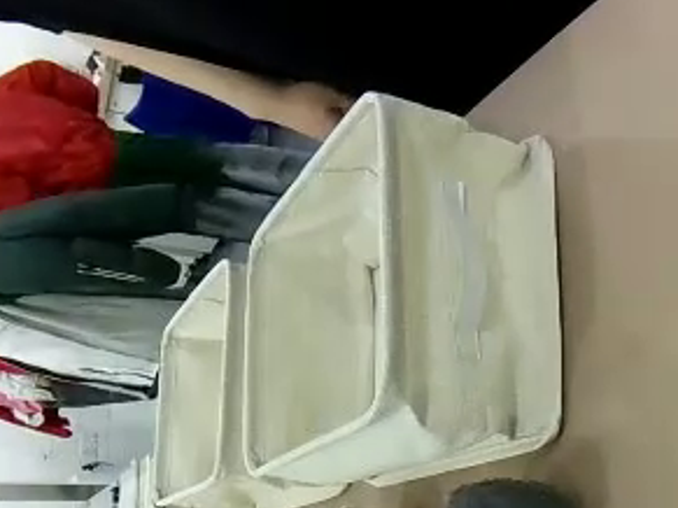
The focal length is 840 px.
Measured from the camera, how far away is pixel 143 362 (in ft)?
7.488

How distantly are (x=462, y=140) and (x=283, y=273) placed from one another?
0.850 feet

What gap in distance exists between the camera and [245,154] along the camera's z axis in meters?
2.577

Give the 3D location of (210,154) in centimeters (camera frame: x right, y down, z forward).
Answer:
(-38.5, -30.3, 252.9)

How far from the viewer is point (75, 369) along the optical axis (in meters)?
2.354

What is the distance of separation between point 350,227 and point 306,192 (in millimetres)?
68

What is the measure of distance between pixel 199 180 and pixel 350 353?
181.0 cm

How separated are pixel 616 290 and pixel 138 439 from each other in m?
5.130

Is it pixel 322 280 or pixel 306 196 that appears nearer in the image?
pixel 306 196

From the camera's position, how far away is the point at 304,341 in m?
0.746

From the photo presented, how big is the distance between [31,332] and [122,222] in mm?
378

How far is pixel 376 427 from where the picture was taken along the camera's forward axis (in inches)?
19.23

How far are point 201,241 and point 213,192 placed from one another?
6.92 inches

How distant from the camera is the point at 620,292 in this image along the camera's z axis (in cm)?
48.3

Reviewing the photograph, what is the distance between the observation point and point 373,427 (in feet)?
1.601

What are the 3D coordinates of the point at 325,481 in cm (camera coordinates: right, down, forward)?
(-1.2, 17.8, 64.8)

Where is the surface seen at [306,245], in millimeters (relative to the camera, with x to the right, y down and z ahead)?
(-29, -8, 757)

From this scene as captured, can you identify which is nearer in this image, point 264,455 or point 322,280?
point 264,455

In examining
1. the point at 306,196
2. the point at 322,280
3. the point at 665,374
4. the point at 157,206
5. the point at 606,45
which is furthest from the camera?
the point at 157,206

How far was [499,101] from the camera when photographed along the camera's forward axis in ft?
2.144

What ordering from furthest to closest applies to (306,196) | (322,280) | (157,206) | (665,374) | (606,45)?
(157,206)
(322,280)
(306,196)
(606,45)
(665,374)

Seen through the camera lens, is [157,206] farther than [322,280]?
Yes

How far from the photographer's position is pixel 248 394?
71.6 cm
